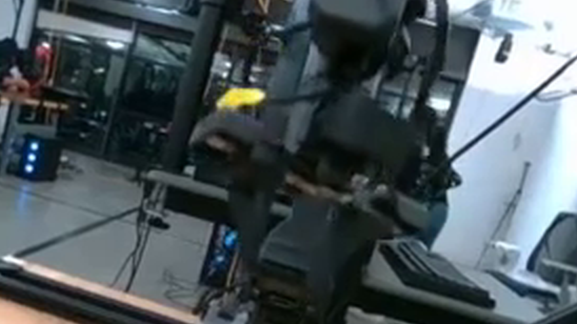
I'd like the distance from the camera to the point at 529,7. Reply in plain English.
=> The depth of the point at 529,7 is 16.3 ft.
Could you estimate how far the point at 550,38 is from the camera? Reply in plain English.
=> The camera sees the point at 550,38 at a depth of 16.4 ft.
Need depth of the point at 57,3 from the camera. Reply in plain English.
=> The depth at the point at 57,3 is 16.8 ft.
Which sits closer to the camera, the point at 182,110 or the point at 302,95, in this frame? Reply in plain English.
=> The point at 182,110 and the point at 302,95 differ in depth, and the closer of them is the point at 302,95.
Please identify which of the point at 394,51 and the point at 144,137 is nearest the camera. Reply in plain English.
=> In the depth comparison of the point at 394,51 and the point at 144,137, the closer one is the point at 394,51.
